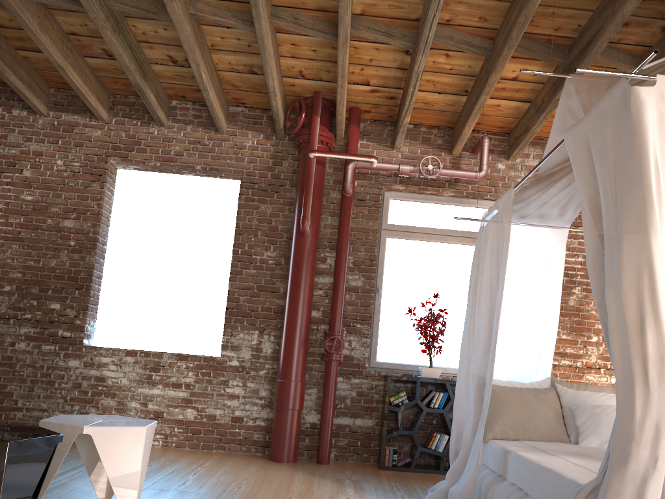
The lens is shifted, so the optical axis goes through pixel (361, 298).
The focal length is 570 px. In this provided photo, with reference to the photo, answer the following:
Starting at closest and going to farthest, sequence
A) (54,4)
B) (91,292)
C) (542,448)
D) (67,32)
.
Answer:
(542,448), (54,4), (67,32), (91,292)

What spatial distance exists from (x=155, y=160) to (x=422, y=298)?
2.97 m

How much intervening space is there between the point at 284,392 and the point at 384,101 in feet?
9.39

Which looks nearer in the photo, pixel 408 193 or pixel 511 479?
pixel 511 479

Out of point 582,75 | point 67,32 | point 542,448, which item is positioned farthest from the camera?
point 67,32

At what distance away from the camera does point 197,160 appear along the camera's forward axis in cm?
567

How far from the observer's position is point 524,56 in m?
4.55

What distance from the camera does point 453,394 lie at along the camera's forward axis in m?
5.52

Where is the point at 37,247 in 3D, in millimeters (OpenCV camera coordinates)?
(-3099, -497, 5490)

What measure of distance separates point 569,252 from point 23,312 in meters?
5.33

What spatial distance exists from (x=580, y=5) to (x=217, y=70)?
119 inches

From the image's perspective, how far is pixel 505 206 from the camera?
3.70 meters

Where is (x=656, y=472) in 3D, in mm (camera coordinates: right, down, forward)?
(1029, 602, 1988)

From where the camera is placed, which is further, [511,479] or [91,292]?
[91,292]

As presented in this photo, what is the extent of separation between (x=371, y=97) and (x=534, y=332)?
267 cm

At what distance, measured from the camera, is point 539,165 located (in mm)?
3193

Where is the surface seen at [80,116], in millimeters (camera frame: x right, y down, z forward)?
(-2774, -1800, 5655)

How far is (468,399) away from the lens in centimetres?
413

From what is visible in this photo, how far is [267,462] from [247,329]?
1268mm

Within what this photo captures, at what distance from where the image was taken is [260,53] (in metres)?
4.33

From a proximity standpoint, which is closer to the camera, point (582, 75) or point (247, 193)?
point (582, 75)

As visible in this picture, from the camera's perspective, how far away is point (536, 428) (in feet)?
12.8

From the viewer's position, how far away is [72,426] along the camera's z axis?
2880 mm
